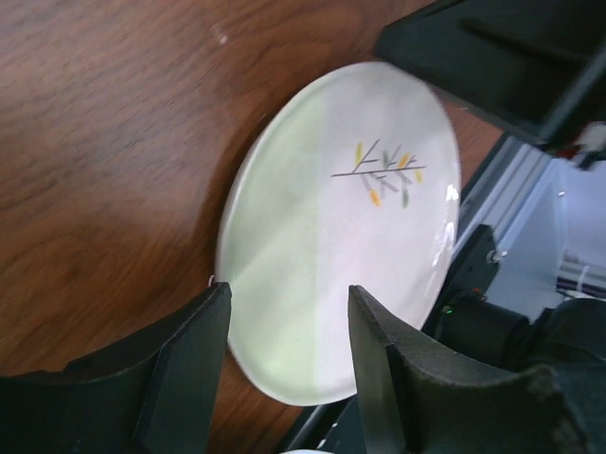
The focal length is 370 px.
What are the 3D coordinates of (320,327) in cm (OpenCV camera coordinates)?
(0.7, 5.9, 22.3)

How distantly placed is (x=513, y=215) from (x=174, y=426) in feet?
1.341

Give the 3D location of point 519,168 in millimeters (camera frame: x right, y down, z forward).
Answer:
(223, -65, 389)

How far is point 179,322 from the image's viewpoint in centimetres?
9.9

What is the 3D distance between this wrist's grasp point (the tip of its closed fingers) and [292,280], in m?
0.052

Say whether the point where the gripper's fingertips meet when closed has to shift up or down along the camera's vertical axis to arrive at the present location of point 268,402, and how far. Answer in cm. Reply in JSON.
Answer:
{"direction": "down", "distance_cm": 7.9}

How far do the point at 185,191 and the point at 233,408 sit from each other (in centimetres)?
12.4

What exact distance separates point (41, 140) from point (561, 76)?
167 mm

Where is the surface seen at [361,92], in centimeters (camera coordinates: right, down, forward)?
(2.8, -7.3, 19.6)

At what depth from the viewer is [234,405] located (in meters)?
0.203

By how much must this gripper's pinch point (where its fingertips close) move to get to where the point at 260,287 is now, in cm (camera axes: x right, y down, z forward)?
(-1.6, 0.4, 3.8)

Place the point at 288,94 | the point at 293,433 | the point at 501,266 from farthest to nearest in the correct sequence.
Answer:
the point at 501,266
the point at 293,433
the point at 288,94

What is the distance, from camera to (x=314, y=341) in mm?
223

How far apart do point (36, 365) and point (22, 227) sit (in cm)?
5.3

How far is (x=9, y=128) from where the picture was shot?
0.379ft

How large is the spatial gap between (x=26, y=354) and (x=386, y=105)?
0.664 feet

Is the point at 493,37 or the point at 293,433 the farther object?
the point at 293,433

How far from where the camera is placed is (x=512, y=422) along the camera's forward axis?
3.8cm

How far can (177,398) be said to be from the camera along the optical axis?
8.6cm

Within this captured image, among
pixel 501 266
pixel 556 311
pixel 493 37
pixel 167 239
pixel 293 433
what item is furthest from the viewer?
pixel 501 266

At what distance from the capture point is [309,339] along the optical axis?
0.716 ft

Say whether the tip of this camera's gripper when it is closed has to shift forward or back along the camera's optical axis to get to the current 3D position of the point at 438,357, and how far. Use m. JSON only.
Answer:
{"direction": "back", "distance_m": 0.071}

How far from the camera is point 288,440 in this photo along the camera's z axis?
9.56 inches

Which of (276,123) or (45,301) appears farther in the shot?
(276,123)

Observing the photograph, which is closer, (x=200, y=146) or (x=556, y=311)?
(x=200, y=146)

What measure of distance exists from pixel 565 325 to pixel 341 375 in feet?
0.516

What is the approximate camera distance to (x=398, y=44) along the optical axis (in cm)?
14.5
